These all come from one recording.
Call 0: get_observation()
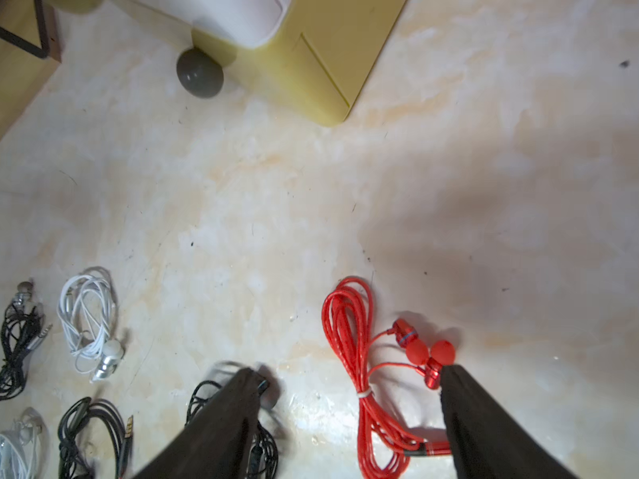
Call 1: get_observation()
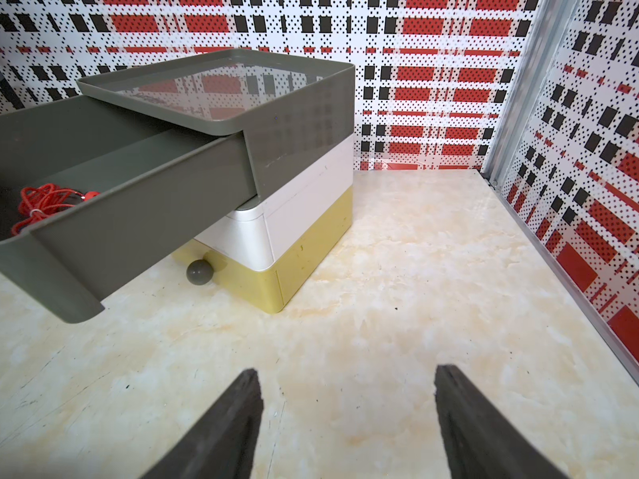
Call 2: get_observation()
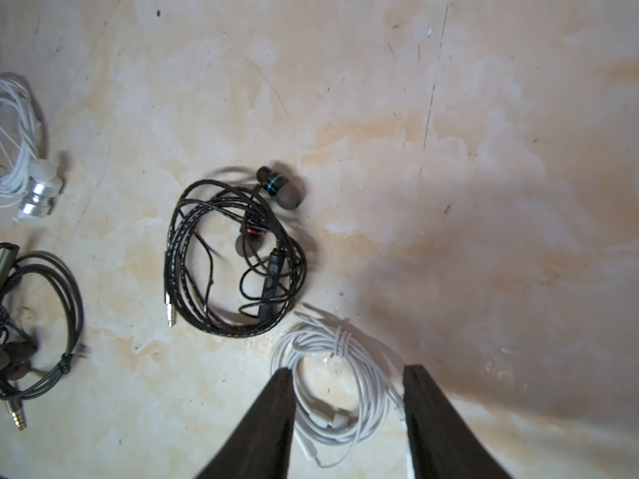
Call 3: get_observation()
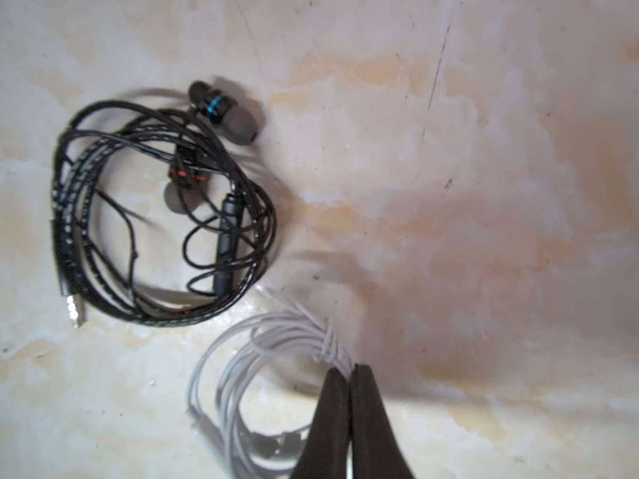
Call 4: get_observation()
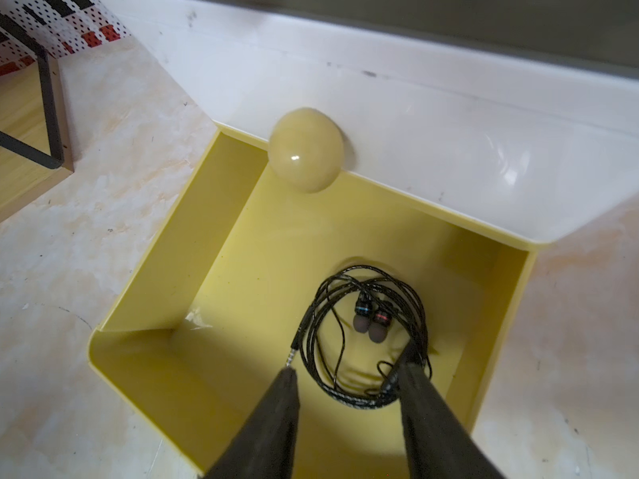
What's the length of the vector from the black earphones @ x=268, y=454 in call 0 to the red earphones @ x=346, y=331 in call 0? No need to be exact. ~4 inches
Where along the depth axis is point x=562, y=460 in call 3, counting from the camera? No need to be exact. Depth: 4 inches.
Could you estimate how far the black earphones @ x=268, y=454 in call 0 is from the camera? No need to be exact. Maybe 7 inches.
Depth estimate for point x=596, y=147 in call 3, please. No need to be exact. About 4 inches.
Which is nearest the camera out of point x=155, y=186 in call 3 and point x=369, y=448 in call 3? Point x=369, y=448 in call 3, it seems.
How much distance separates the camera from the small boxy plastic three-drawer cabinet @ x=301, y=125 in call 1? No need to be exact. Maybe 10 inches.
